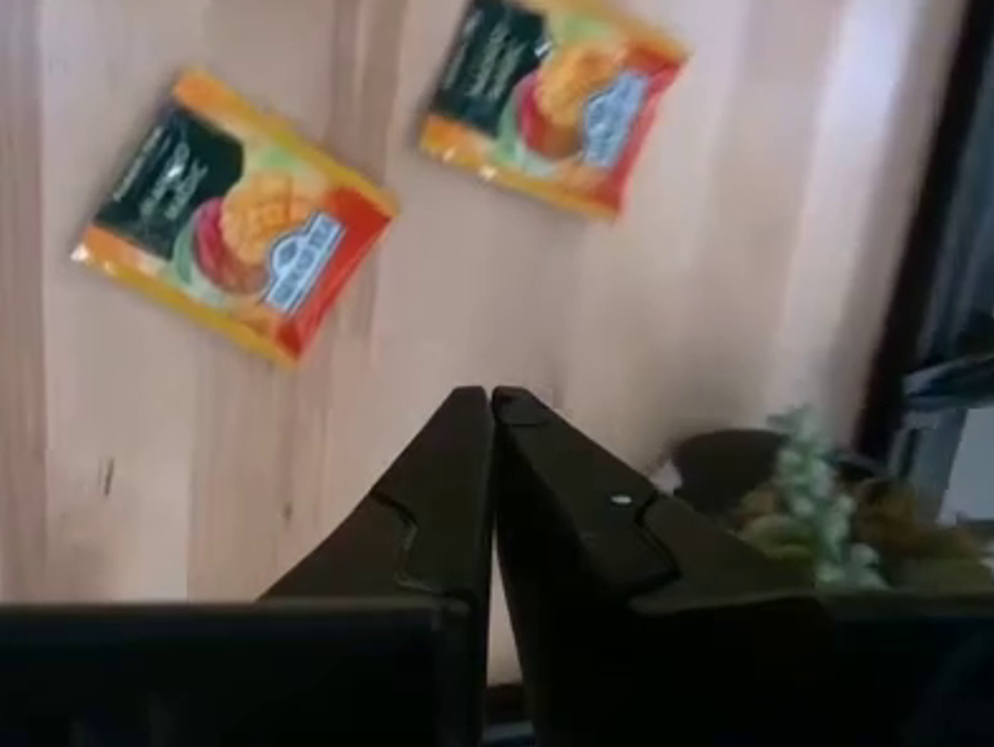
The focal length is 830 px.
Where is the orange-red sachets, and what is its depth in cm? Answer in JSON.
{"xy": [235, 215], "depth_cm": 24.9}
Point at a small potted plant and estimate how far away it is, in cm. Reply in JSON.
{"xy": [836, 513], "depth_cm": 26.1}
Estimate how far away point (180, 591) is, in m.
0.279
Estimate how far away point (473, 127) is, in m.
0.263
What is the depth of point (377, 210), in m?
0.261
